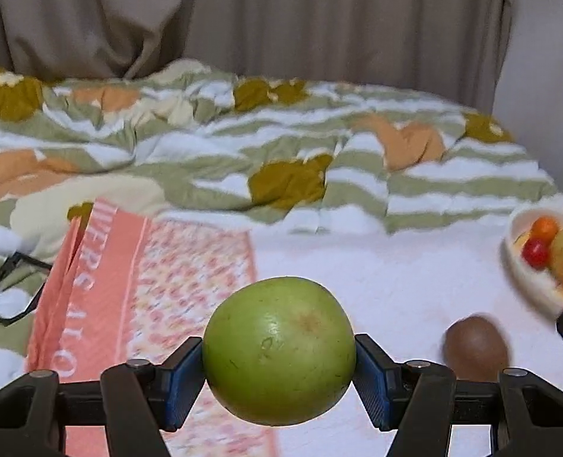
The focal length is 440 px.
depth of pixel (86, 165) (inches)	33
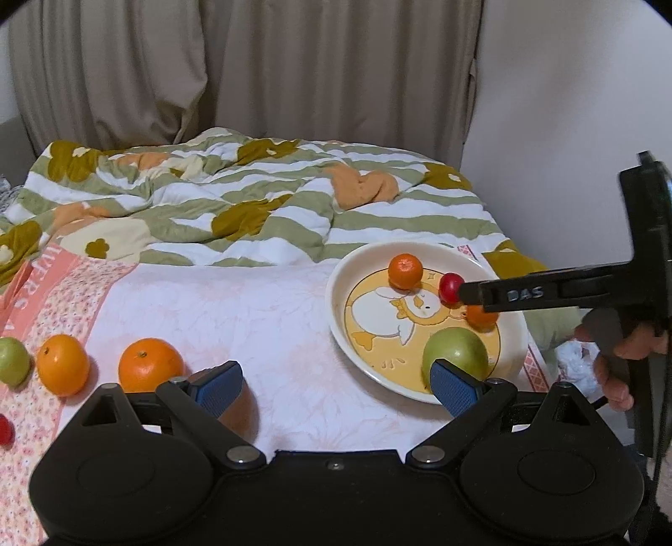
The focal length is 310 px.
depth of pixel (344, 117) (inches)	48
